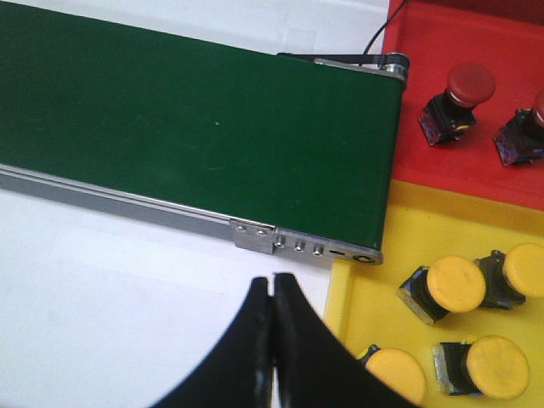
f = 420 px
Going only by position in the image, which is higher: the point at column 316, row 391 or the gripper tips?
the gripper tips
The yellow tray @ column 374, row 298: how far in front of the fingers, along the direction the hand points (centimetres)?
19.9
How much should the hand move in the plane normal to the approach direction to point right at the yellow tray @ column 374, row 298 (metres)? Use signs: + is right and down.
[0.083, 0.133]
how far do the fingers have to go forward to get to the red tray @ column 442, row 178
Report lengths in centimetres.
24.1
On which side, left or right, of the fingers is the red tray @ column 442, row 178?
right
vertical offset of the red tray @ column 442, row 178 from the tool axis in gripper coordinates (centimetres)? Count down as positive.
4.2
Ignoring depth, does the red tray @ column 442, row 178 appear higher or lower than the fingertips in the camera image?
higher
